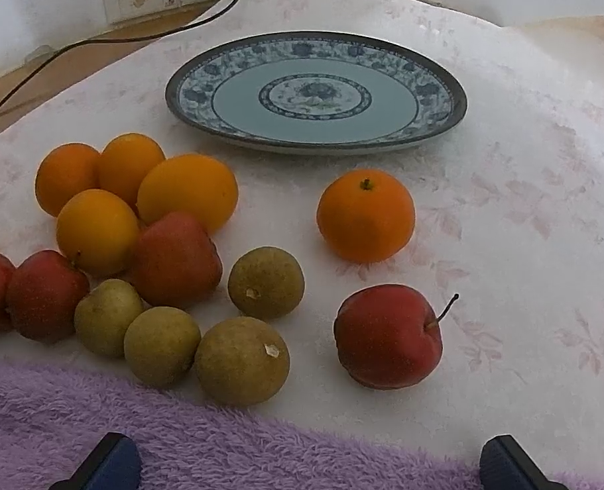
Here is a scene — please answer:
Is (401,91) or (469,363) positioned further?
(401,91)

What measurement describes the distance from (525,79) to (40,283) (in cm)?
38.4

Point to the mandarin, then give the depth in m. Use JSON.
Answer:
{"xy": [366, 215], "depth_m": 0.138}

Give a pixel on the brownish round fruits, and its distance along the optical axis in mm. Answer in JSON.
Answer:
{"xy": [241, 360], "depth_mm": 105}

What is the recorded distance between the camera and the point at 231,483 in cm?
9.4

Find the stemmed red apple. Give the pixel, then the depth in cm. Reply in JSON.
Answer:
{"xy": [386, 336], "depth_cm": 10.4}

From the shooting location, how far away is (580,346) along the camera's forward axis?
128 mm

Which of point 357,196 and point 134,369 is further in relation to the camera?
point 357,196

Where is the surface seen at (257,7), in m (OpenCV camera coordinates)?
(-0.047, -0.258, 0.382)

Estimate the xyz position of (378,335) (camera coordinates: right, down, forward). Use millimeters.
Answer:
(20, 24, 105)

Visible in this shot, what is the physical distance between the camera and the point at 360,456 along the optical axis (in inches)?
3.92

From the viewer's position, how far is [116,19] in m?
0.408

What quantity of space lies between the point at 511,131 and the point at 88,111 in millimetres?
288

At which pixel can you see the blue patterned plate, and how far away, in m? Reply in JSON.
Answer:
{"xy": [316, 99], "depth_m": 0.240}

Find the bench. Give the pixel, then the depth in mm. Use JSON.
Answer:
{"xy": [575, 222], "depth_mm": 178}

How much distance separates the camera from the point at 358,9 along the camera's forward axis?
0.372 meters

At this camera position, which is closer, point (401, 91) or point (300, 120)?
point (300, 120)

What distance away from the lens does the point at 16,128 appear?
0.259m

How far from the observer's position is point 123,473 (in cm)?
8.5

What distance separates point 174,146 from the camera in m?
0.212

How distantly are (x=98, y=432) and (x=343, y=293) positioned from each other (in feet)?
0.311

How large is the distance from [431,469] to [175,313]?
88 millimetres
